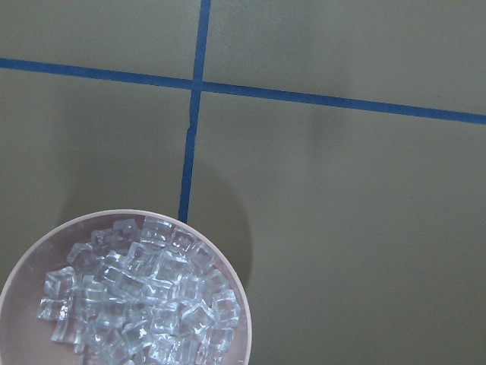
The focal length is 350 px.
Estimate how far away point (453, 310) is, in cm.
39.4
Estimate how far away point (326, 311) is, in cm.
38.6
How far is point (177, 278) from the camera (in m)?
0.315
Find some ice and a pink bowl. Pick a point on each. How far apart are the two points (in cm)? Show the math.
Ice: pixel (59, 283), depth ≈ 31.8 cm
Pink bowl: pixel (26, 345), depth ≈ 29.9 cm
Gap in the image plane ≈ 5.2 cm
Depth gap = 31.8 - 29.9 = 1.9 cm
Total distance = sqrt(gap in the image plane^2 + depth gap^2) = sqrt(5.2^2 + 1.9^2) = 5.5 cm
